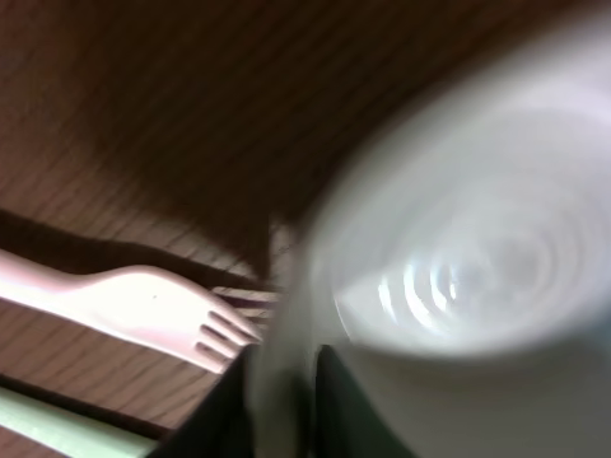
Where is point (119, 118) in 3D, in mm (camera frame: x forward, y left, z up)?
(92, 43, 25)

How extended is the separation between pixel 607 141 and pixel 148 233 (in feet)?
0.37

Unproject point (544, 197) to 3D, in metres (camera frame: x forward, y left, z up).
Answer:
(0.102, -0.057, 0.008)

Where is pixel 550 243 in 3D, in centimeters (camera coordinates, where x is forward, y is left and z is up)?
(10.7, -6.2, -0.4)

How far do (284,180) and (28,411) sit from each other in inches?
4.38

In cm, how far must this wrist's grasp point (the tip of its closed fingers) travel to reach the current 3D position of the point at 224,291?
2.9

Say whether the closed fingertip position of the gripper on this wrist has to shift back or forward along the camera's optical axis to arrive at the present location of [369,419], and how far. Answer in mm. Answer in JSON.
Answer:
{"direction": "back", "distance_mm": 28}

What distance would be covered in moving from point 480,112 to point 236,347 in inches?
3.39

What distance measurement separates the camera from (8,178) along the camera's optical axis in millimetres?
97

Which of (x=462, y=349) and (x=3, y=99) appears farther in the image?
(x=462, y=349)

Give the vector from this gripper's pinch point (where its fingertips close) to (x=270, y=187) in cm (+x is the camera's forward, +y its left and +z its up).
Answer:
(0.5, 0.4, 4.4)

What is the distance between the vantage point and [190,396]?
0.13m

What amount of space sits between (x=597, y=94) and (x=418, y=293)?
61 millimetres

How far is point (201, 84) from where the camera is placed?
9.0 cm

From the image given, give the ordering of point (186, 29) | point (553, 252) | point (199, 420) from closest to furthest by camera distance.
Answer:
point (199, 420)
point (186, 29)
point (553, 252)

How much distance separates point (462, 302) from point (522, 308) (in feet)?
0.06

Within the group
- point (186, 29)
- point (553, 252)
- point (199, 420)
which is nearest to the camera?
point (199, 420)

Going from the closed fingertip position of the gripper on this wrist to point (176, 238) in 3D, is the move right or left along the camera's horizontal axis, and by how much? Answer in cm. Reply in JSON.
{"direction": "left", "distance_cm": 2.8}

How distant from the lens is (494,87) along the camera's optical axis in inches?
3.63

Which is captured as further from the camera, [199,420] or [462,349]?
[462,349]

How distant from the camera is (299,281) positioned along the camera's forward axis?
0.11m

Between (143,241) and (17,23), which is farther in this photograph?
(143,241)

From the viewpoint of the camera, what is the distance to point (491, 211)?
103mm

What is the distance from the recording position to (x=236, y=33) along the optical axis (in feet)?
0.28

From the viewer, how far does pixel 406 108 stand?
0.09 m

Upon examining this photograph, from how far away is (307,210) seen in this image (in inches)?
4.05

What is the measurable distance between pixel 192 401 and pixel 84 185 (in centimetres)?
7.4
